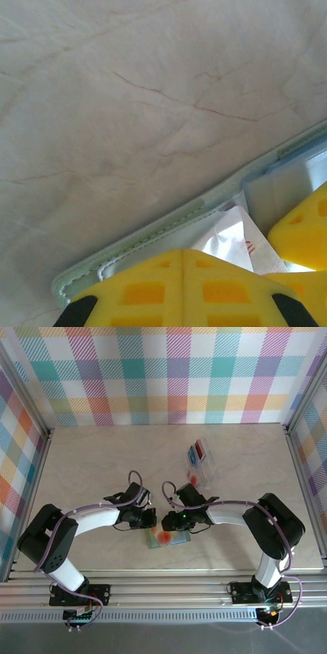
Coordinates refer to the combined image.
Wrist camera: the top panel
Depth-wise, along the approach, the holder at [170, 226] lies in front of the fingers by 0.6 inches.
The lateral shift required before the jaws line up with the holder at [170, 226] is 0.2 inches left.
